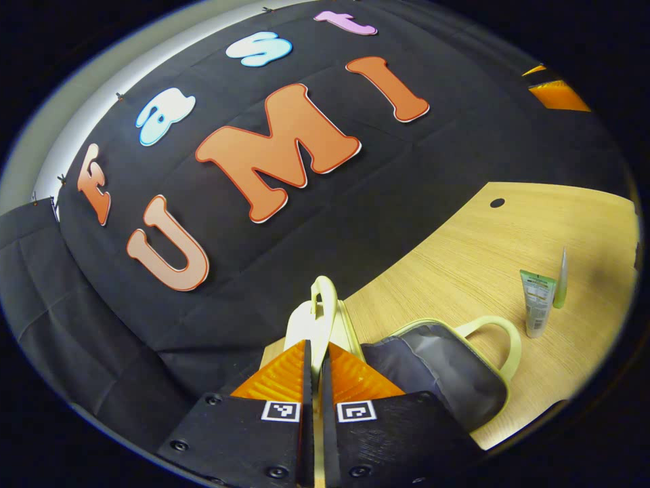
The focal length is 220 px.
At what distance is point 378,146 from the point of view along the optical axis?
435 millimetres

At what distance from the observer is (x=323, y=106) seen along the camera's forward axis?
39.0 cm

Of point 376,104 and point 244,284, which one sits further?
point 244,284

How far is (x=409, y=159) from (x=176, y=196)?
22.40 inches

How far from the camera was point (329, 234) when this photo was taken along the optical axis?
0.503 meters

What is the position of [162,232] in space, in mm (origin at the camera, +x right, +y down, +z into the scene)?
(-419, -35, 447)

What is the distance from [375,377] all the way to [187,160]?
55.5 centimetres

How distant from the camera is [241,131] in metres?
0.391

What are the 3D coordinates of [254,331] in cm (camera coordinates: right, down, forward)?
(-21.0, 30.2, 58.3)

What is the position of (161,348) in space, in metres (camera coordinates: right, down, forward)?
(-0.577, 0.421, 0.521)

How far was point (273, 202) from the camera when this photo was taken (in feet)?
1.503

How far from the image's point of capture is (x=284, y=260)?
513 mm

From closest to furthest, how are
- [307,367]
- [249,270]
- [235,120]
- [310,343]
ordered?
[307,367]
[310,343]
[235,120]
[249,270]

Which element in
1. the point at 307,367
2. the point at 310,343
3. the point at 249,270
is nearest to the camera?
the point at 307,367

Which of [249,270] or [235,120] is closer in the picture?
[235,120]

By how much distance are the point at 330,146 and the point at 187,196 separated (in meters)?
0.356

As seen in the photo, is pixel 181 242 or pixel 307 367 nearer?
pixel 307 367

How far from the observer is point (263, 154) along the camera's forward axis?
1.370 ft

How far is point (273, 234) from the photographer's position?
0.488 meters

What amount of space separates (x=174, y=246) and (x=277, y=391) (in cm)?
54.3

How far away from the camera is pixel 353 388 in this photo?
75mm

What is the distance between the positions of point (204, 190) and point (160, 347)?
2.120 ft

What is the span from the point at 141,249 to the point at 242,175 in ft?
1.271
